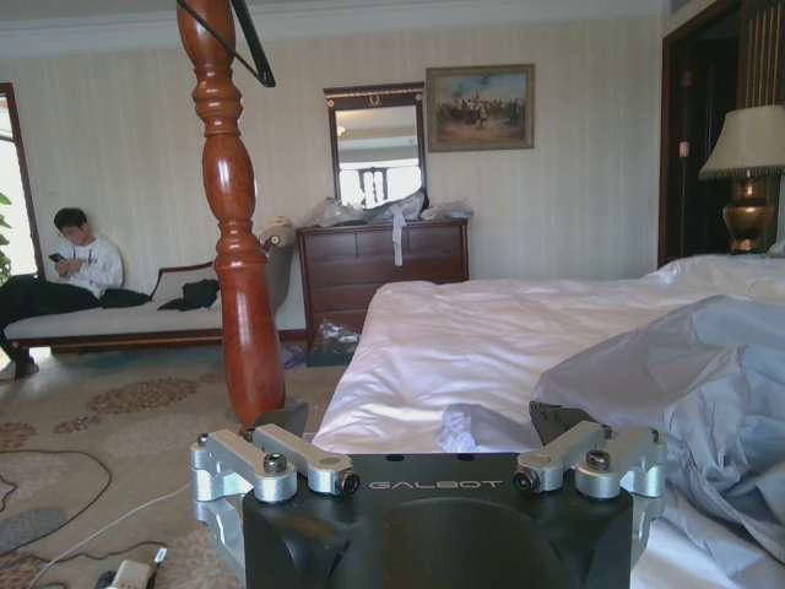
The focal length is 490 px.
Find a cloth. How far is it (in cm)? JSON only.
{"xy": [99, 275], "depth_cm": 365.0}
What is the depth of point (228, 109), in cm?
75.2
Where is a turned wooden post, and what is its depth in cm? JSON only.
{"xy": [252, 352], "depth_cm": 79.9}
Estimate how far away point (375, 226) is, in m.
3.31
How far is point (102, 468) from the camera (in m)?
1.89
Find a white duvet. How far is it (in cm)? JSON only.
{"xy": [475, 340], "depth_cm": 95.7}
